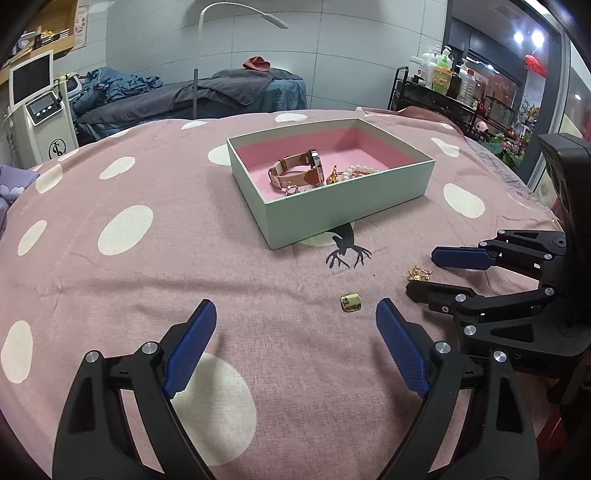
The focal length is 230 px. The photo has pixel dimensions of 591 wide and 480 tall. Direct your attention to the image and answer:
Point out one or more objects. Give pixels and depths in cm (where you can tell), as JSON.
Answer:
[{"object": "tan-strap watch", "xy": [299, 173]}, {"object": "small gold square earring", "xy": [351, 302], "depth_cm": 14.9}, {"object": "massage bed", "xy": [207, 92], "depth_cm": 69.2}, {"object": "white machine", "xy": [40, 110]}, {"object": "pearl bracelet", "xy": [360, 171]}, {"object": "mint box", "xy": [343, 206], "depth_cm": 19.1}]

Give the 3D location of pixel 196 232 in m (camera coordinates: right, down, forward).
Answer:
(-0.087, -0.005, 0.187)

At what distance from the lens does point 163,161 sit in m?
0.29

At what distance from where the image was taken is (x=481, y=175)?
0.30m

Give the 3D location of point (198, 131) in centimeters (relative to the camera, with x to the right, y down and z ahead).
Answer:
(-18.5, -20.5, 37.3)

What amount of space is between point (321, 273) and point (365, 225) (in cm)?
7.2

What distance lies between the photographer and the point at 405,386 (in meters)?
0.10

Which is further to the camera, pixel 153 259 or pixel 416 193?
pixel 416 193

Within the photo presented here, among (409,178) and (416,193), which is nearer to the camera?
(409,178)

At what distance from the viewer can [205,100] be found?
71.4cm

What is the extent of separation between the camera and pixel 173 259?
16.4cm

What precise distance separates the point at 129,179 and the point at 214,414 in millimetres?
309

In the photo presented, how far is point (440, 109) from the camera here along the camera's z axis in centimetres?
67.0

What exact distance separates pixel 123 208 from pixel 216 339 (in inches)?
7.76

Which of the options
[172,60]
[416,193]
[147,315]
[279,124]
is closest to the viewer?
[147,315]

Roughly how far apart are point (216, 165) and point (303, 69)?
129.0 cm

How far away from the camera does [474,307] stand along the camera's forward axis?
0.09m

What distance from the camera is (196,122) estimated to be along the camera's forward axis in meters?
0.41
